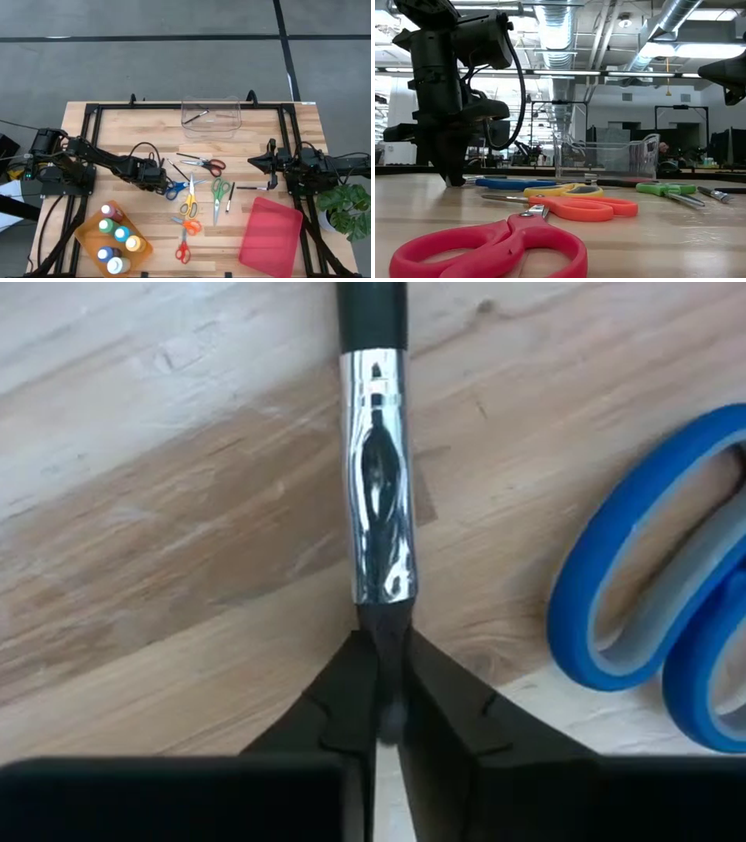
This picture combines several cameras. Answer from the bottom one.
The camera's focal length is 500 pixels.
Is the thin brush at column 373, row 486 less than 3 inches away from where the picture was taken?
No
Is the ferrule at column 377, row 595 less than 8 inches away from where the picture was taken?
Yes
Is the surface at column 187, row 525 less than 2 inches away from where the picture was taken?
No
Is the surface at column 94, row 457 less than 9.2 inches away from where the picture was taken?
Yes
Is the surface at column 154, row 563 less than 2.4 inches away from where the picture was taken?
No
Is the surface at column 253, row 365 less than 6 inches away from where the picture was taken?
Yes
